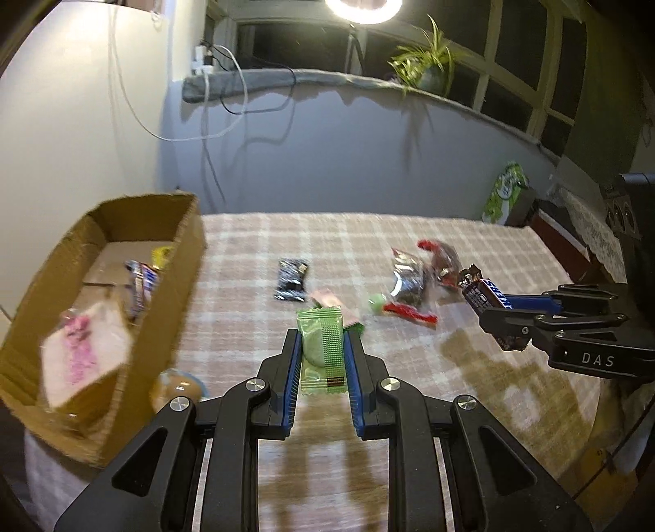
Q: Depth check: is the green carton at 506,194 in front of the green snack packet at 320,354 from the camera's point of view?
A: No
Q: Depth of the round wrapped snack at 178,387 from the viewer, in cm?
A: Approx. 13.9cm
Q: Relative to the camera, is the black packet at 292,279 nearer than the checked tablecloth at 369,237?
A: Yes
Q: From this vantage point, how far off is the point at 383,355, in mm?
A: Approx. 199mm
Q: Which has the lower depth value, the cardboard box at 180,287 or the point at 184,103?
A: The cardboard box at 180,287
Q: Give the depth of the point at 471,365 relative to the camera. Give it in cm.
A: Approx. 19.3cm
